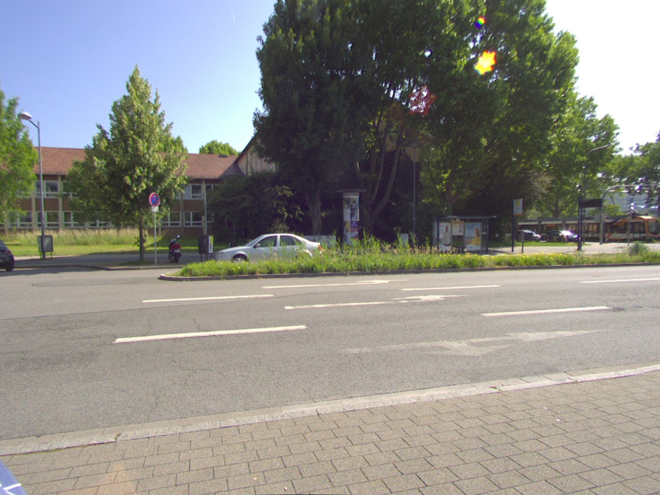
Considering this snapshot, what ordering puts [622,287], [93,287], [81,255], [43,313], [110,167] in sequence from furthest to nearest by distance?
[81,255], [110,167], [622,287], [93,287], [43,313]

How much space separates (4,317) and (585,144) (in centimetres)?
5614

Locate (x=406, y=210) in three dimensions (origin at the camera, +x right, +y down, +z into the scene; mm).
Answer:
(7436, -3538, 40570)

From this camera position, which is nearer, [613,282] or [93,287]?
[93,287]

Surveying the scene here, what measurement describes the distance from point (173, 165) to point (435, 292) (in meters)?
14.4

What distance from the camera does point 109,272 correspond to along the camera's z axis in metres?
15.5

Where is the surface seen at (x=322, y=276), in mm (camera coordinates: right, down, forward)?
(-260, 886, 13060)

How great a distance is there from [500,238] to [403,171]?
10572mm

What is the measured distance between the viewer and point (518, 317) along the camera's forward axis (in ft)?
24.5

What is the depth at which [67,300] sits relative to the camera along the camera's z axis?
869cm

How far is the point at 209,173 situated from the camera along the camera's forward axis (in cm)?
5724

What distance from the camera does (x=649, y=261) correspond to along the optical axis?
17.7m

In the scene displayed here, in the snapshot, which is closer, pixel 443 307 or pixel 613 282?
pixel 443 307

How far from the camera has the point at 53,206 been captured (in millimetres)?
47877

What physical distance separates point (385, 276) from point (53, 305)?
8.87 m

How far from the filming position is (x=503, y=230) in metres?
37.5

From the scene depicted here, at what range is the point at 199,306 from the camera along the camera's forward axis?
8.09 metres

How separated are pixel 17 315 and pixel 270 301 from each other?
478cm

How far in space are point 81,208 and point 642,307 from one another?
37596 millimetres

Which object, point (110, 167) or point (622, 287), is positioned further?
point (110, 167)

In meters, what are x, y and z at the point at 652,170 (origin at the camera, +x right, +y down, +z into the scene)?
(45.62, -10.66, 61.26)

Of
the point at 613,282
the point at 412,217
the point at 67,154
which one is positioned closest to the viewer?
the point at 613,282

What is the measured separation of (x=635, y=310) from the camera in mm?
8227
